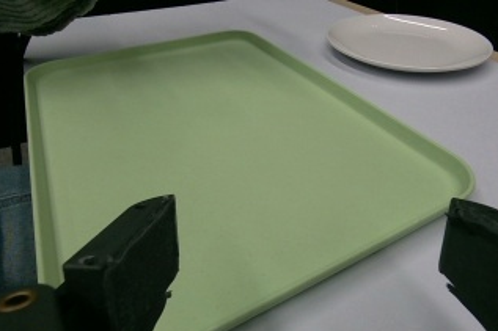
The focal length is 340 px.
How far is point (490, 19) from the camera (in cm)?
136.4
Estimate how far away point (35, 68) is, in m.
0.38
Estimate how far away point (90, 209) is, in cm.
23.0
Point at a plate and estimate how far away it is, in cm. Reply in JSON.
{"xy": [412, 41], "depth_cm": 45.6}
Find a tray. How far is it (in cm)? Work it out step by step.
Location: (219, 141)
Endpoints: (36, 249), (341, 86)
Span in the image = sqrt((341 - 36)^2 + (249 - 86)^2) = 346 px
Real span ≈ 27.7 cm
Depth = focal length * real span / span in the image = 340 * 27.7 / 346 = 27.2 cm
